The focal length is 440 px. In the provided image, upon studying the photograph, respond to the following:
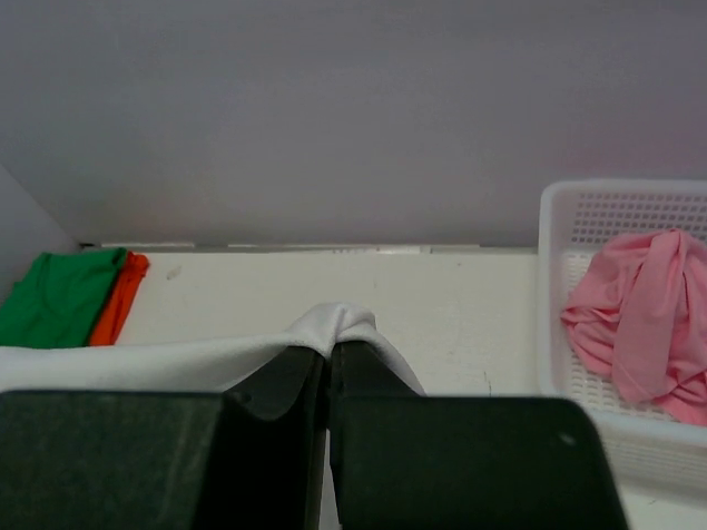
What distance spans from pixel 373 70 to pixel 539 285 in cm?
32.6

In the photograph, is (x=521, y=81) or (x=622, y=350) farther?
(x=521, y=81)

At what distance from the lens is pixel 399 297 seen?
0.651 meters

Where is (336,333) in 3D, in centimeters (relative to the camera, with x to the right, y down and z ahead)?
(-0.4, 1.8, 11.7)

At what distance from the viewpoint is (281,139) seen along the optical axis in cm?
64.1

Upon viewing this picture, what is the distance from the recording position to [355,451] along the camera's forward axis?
0.102 ft

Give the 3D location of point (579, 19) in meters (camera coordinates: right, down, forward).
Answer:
(0.236, -0.257, 0.454)

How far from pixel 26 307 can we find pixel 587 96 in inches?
35.30

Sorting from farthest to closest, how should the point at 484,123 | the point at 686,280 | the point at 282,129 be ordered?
the point at 282,129, the point at 484,123, the point at 686,280

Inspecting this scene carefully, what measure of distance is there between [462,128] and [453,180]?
8.6 centimetres

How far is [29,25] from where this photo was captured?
1.894 feet

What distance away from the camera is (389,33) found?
50.1 cm

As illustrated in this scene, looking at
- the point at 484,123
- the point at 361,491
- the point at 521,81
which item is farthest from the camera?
the point at 484,123

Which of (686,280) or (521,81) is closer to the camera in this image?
(686,280)

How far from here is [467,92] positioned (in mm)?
536

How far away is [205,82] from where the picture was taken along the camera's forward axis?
593mm

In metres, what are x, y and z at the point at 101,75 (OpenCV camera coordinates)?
(-0.356, -0.269, 0.614)

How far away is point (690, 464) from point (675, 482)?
2.7 cm

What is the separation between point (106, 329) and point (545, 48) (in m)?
0.742

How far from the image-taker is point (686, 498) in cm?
41.6

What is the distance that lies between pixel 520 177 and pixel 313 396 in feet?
1.976

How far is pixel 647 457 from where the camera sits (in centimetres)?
44.6

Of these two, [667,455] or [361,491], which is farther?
[667,455]
